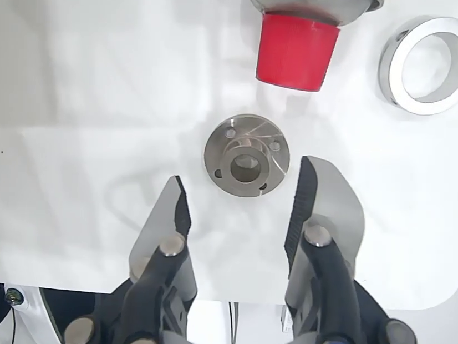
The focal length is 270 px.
Weighing the small metal flange against the red cap for camera distance, the nearer is the red cap.
The red cap measures 0.032m across.
As the crow flies, the small metal flange at (247, 156) to the red cap at (296, 49) is 0.080m.
